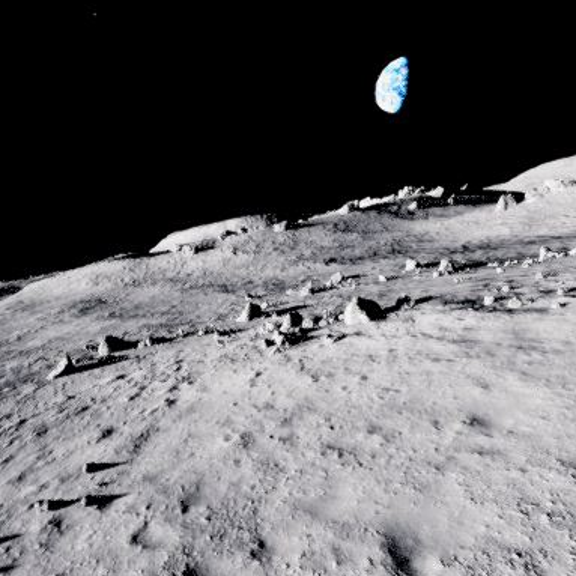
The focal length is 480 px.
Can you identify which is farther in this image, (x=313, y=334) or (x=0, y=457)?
(x=313, y=334)

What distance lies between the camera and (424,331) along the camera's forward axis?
17.1 meters

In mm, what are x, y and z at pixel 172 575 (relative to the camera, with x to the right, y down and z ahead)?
(-1691, 4250, 6387)

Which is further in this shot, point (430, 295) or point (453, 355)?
point (430, 295)

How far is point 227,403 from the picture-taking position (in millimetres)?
14192

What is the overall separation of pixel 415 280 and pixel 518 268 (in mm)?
10833

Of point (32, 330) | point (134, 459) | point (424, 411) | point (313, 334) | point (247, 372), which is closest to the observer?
point (424, 411)

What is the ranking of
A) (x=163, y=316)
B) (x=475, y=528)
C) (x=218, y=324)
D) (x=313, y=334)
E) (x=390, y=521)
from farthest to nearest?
(x=163, y=316) > (x=218, y=324) > (x=313, y=334) > (x=390, y=521) > (x=475, y=528)

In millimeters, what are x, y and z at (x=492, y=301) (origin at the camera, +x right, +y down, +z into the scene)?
(7083, 678, 18470)

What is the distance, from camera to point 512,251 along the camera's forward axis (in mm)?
51734

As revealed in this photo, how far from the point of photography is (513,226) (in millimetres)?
77572

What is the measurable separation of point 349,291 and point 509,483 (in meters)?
34.8

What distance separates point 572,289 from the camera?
17.4 metres

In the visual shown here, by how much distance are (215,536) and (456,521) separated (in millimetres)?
3604

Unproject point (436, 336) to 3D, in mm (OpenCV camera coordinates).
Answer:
(4615, 1671, 16116)

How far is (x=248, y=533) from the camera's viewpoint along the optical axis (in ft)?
23.6

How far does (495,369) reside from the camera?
11.9 metres

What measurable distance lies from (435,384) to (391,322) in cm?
821

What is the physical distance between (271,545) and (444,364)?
7.72m

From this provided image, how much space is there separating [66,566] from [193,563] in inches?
91.4

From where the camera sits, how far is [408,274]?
46.8 meters

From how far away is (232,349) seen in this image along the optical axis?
23.8m
